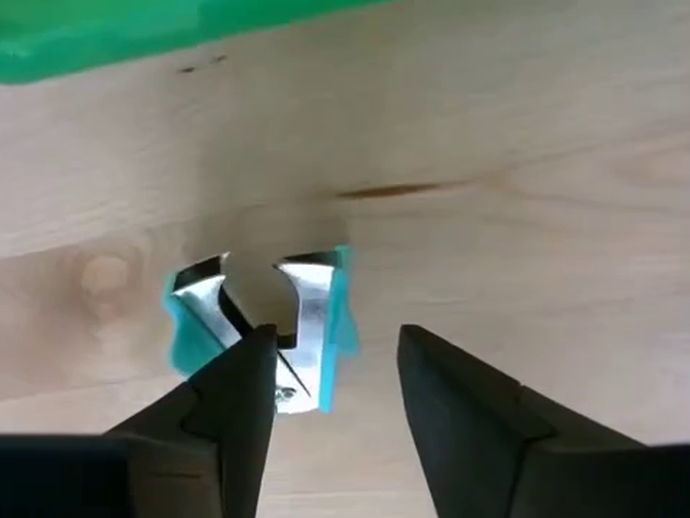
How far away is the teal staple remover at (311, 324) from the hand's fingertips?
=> 14 mm
